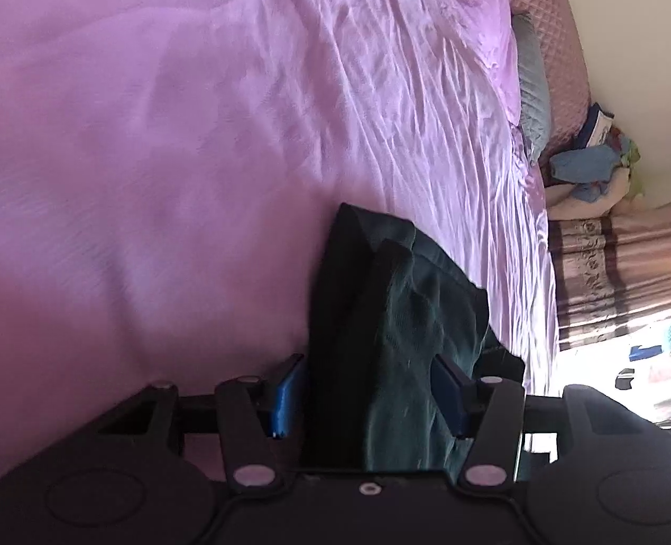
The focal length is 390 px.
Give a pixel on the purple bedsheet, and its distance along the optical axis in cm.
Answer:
(176, 133), 11.4 cm

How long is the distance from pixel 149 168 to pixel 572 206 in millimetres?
2313

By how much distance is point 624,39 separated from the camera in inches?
56.67

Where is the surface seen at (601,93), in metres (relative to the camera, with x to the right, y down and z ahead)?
(1.570, -1.088, 1.788)

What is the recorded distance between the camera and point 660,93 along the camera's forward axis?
157.6 centimetres

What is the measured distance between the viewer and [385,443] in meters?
0.144

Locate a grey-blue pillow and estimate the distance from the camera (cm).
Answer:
(530, 81), 140.8 cm

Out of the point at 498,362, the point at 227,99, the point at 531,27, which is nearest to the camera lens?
the point at 227,99

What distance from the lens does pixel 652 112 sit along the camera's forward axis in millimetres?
1698

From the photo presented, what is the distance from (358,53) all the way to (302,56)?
0.085 m

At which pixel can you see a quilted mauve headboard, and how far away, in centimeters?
(557, 27), 141.8 centimeters

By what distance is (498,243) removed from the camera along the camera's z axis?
1.860ft

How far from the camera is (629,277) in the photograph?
167.5 cm

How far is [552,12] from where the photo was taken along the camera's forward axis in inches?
53.78

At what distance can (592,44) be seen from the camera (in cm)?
155.8

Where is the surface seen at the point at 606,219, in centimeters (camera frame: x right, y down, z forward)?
(154.0, -30.7, 185.0)

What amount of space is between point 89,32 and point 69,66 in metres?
0.015

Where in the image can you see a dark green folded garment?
[403,324]

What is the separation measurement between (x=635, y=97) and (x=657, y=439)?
8.594 feet

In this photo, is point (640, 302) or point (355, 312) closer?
point (355, 312)

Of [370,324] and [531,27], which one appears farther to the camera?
[531,27]
